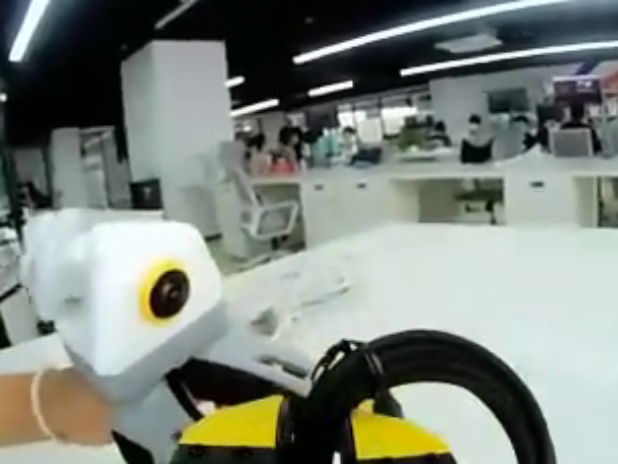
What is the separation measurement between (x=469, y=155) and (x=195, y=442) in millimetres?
3146

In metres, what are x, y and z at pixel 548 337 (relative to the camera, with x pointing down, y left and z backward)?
(0.113, -0.252, -0.393)

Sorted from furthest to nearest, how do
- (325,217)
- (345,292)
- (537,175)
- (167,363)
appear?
(325,217) → (537,175) → (345,292) → (167,363)

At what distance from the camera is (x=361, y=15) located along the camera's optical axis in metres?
4.596

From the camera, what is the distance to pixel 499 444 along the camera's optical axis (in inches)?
10.17

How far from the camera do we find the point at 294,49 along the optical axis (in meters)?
5.023

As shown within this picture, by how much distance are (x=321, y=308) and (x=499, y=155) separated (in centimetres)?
295.1

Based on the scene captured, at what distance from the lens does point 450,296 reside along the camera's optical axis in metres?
0.562

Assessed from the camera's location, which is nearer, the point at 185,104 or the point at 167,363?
the point at 167,363

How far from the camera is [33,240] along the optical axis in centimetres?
16.9

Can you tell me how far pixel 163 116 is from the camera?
434.0 centimetres

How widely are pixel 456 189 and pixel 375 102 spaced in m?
2.511

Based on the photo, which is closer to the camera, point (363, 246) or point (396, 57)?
point (363, 246)

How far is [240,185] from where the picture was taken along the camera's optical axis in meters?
3.523

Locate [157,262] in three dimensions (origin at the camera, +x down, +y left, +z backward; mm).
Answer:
(14, 67, -180)

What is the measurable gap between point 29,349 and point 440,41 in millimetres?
5228

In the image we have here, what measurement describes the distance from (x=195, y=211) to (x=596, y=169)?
381.2 centimetres

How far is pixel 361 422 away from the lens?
0.330ft

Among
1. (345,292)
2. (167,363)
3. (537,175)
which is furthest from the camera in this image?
(537,175)

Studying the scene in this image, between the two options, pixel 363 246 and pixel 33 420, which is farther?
pixel 363 246

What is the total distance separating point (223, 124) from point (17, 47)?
256.9 centimetres

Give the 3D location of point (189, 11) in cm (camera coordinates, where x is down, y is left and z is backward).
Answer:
(-241.3, 132.4, -412.6)

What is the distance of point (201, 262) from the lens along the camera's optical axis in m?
0.198
